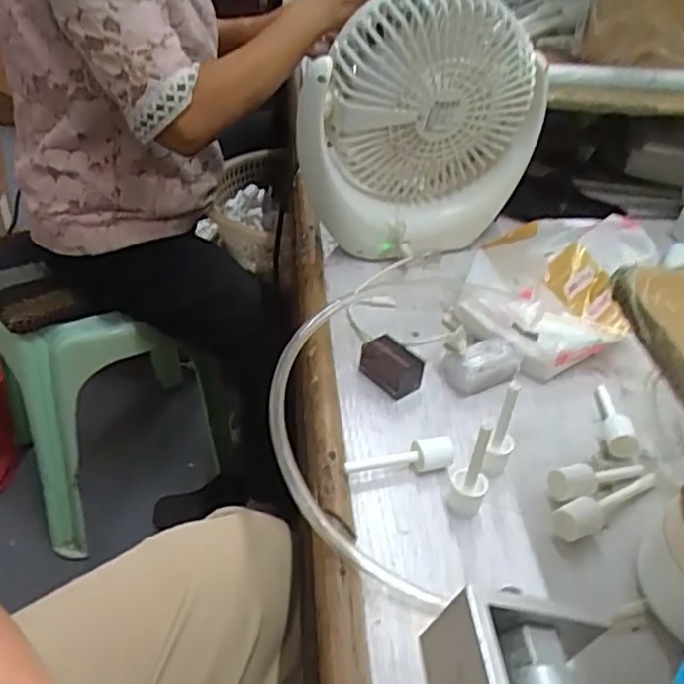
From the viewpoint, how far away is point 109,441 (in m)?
1.348

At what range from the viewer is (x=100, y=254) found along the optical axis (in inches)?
34.59

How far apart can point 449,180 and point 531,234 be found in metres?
0.118

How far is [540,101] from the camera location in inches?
21.09

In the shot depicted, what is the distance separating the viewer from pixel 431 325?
52.7 centimetres

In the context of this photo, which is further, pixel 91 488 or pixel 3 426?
pixel 91 488

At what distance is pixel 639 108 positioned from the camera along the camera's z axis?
60.8cm

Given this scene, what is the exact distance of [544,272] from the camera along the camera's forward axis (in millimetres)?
491

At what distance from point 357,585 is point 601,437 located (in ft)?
0.644

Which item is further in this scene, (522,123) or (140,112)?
(140,112)

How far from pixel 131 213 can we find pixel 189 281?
0.115m

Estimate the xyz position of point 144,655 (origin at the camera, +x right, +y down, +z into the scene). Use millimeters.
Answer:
(-107, 170, 365)

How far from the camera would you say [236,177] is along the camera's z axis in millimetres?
1094

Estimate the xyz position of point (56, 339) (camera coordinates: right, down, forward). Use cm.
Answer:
(-40.2, -0.4, 93.7)

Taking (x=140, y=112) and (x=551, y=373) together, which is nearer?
(x=551, y=373)

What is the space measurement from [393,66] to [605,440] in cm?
29.5

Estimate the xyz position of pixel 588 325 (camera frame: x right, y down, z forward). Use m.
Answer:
(0.173, -0.012, 0.474)

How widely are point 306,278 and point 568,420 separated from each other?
0.747ft

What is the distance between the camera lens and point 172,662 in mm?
363

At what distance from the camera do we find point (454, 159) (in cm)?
56.6

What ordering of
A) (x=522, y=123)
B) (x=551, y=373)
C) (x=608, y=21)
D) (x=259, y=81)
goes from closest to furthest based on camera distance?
(x=551, y=373), (x=522, y=123), (x=608, y=21), (x=259, y=81)

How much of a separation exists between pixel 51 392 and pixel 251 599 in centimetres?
70.1

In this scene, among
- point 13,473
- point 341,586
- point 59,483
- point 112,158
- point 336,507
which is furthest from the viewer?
point 13,473
